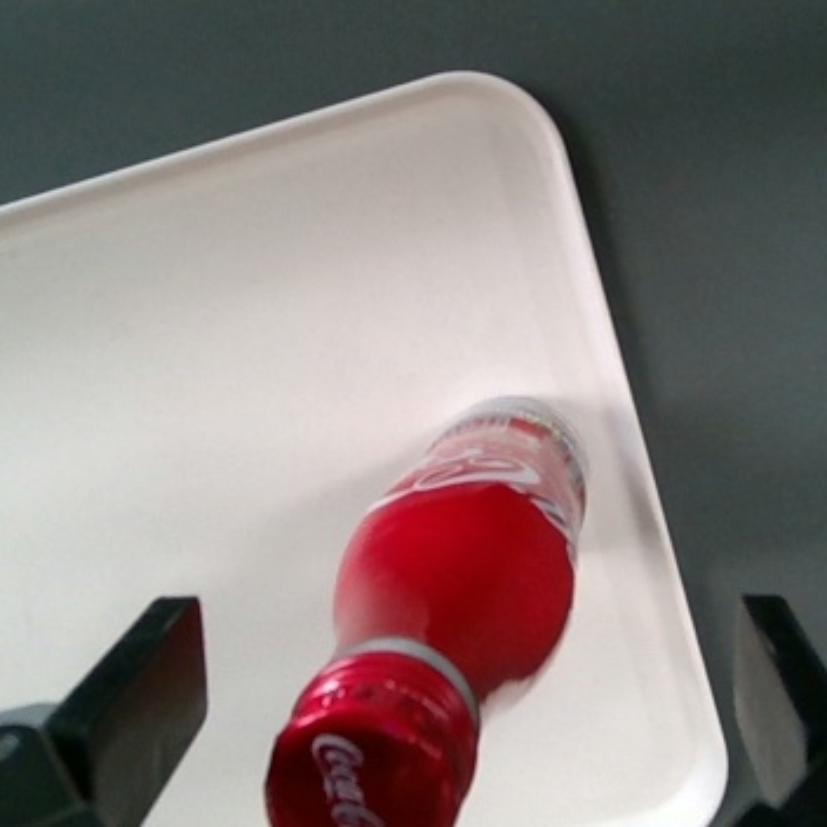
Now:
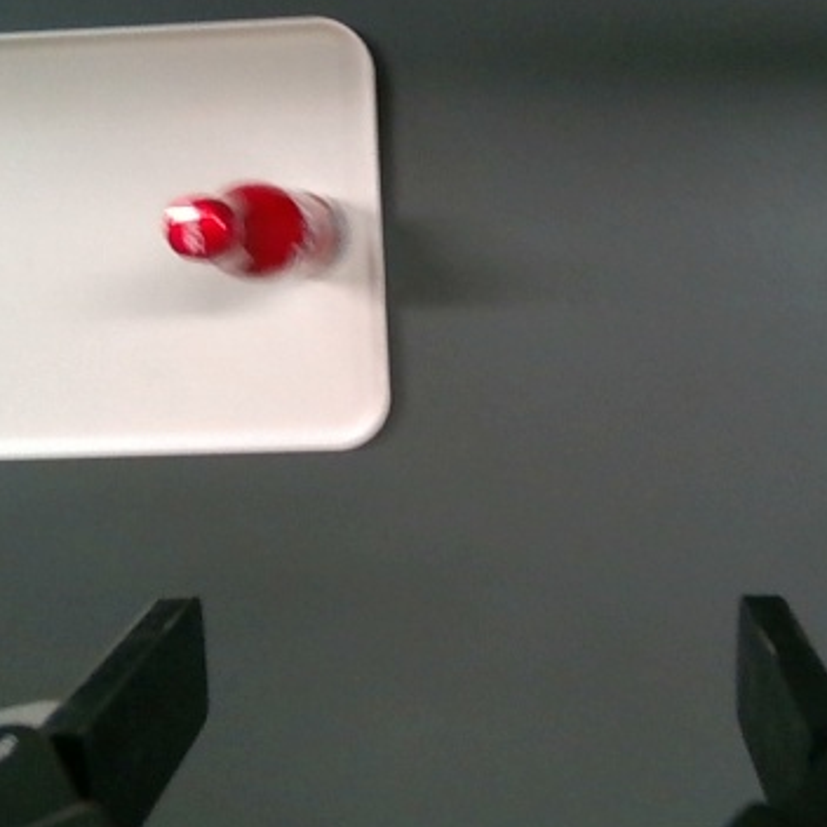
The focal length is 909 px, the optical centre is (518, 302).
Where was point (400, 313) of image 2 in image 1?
[707, 586]
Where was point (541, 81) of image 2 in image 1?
out of view
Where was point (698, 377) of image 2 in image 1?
out of view
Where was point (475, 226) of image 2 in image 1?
[816, 393]
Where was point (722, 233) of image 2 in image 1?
out of view
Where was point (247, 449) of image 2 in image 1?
out of view
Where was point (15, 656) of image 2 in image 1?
out of view
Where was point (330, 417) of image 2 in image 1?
[619, 798]
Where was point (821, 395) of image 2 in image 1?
out of view
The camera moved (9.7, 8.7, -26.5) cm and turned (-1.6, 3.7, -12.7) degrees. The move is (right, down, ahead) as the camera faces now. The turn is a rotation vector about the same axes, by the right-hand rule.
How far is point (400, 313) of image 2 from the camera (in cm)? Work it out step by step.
In image 1: (707, 586)
Lens distortion: small
Without the rotation = (707, 586) rotated by (1.6, -3.7, 12.7) degrees = (583, 584)
Shift in y = 584 - 313 = 271 px
Pixels from centre = 584 - 302 = 282 px
Depth = (focal length * move down - pixels from centre * move ahead) / shift = (909 * 8.7 - 282 * (-26.5)) / 271 = (7908.3 - (-7473)) / 271 = 15381.3 / 271 = 56.8 cm
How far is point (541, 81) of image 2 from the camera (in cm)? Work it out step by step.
In image 1: out of view, so can't triangulate
Depth by eye ≈ 56.1 cm
